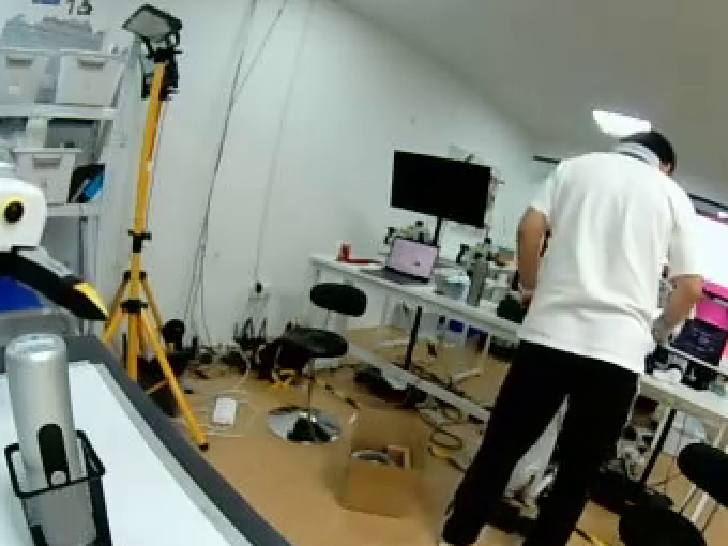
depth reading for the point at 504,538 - 1.5m
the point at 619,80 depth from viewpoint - 3.2m
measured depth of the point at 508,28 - 3.0m
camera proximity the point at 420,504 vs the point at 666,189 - The point at 666,189
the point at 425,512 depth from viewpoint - 1.6m
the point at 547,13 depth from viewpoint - 2.6m
